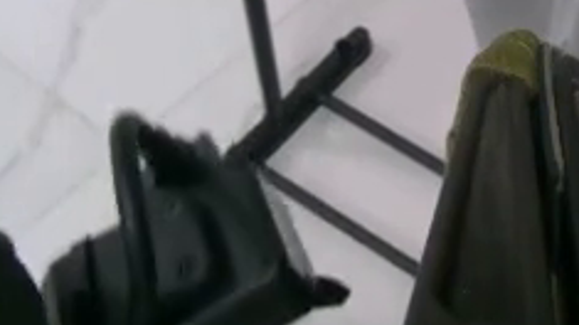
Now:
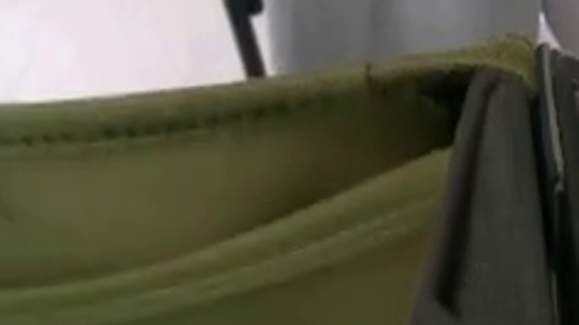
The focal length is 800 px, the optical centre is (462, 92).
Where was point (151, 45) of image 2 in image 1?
out of view
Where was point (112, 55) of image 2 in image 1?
out of view
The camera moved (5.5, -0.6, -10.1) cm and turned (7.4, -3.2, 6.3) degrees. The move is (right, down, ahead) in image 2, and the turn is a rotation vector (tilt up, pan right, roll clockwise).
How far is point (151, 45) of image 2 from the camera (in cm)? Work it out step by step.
In image 1: out of view, so can't triangulate
Depth ≈ 154.2 cm
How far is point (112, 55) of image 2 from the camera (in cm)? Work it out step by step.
In image 1: out of view, so can't triangulate
Depth ≈ 152.7 cm
